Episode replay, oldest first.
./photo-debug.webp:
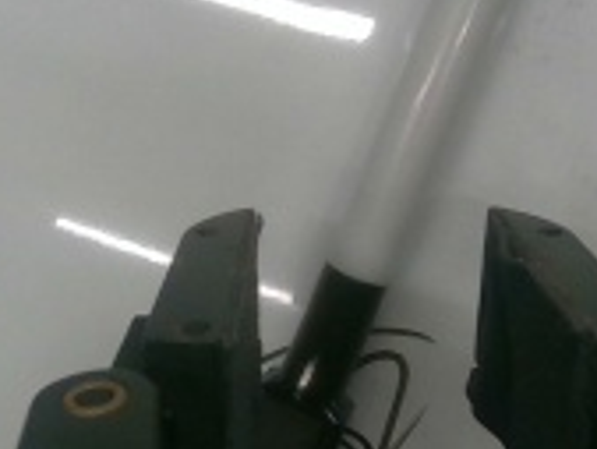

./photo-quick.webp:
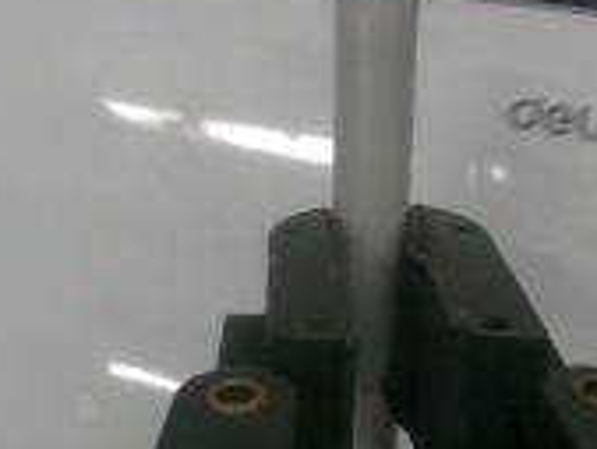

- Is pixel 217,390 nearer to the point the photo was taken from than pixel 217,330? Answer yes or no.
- Yes.
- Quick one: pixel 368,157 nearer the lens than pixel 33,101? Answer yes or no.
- Yes.
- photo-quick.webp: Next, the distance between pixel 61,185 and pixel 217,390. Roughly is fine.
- 4 in.
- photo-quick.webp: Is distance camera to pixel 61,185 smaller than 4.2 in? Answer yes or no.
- No.
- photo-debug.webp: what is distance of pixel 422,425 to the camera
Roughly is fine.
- 5 in.
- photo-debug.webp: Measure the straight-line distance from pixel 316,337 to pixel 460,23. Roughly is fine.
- 2 in.
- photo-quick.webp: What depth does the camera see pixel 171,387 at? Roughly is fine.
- 6 in.
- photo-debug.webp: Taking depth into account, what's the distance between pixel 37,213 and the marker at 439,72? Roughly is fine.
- 3 in.
